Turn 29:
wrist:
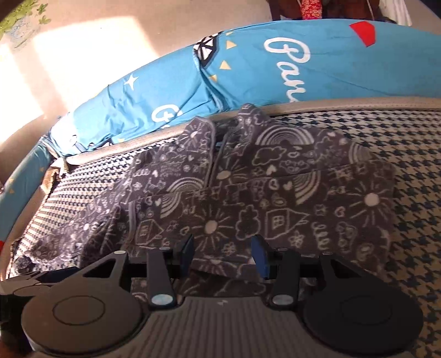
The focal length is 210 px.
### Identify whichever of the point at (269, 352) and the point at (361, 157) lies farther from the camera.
point at (361, 157)

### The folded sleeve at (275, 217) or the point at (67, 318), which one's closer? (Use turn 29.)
point at (67, 318)

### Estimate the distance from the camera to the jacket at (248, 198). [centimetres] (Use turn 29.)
24.0

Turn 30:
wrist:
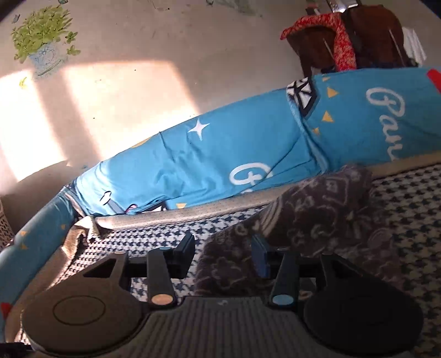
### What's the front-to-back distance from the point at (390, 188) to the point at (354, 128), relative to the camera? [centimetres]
4.6

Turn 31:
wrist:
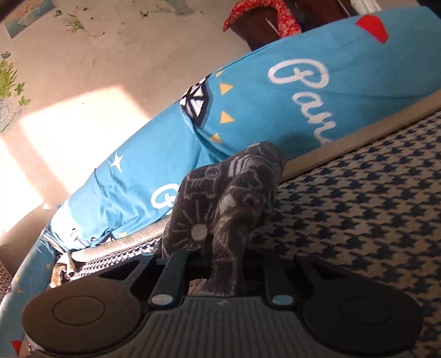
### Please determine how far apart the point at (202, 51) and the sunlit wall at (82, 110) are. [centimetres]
77.6

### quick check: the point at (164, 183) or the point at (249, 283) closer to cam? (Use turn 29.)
point at (249, 283)

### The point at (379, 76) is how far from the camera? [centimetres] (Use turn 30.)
23.9

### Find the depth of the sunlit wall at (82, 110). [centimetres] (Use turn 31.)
71.8

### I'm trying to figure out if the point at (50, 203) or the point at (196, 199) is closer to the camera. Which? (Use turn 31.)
point at (196, 199)

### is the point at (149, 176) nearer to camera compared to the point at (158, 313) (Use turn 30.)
No.

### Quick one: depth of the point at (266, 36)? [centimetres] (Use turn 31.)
94.6

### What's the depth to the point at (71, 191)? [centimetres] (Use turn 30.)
53.3

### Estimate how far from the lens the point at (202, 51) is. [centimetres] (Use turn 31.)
103.9

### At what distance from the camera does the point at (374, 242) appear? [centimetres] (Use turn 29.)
13.9

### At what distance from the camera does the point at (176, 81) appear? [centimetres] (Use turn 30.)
84.7

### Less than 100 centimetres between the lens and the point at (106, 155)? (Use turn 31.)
Yes.

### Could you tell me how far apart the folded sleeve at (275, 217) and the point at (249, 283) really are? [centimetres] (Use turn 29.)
7.6

